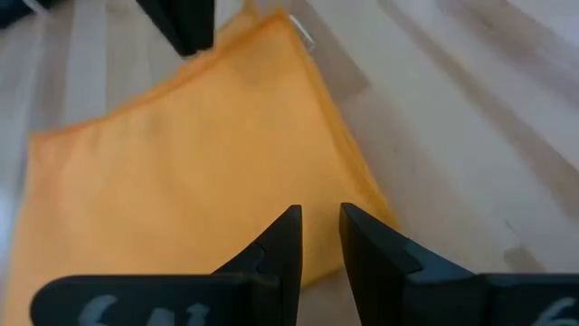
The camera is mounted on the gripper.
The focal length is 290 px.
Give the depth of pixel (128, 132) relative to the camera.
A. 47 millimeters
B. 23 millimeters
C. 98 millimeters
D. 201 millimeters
D
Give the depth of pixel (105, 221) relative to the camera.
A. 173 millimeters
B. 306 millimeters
A
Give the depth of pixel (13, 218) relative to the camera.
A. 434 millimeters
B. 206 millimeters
B
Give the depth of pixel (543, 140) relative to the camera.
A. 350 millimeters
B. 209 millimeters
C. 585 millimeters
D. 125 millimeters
D
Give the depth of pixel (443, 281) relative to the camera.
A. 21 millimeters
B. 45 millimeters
B
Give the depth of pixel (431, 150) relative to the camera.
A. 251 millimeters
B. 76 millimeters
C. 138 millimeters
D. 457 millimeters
C
